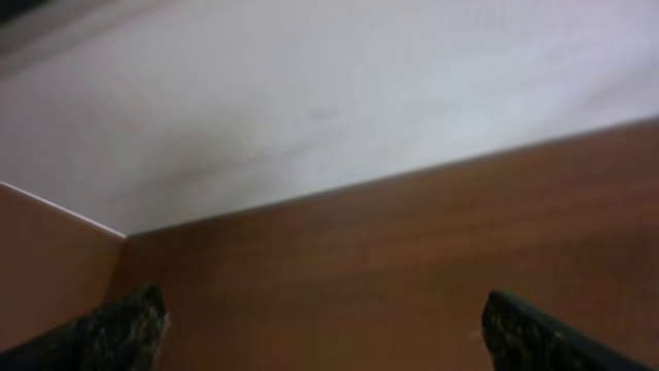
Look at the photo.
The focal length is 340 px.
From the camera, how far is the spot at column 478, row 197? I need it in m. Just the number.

0.477

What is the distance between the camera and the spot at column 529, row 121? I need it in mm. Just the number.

464

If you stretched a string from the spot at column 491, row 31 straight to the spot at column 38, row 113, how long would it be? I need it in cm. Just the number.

53.9

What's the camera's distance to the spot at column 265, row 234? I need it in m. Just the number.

0.587

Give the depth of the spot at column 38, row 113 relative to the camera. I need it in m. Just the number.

0.410

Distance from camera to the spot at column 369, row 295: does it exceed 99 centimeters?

No

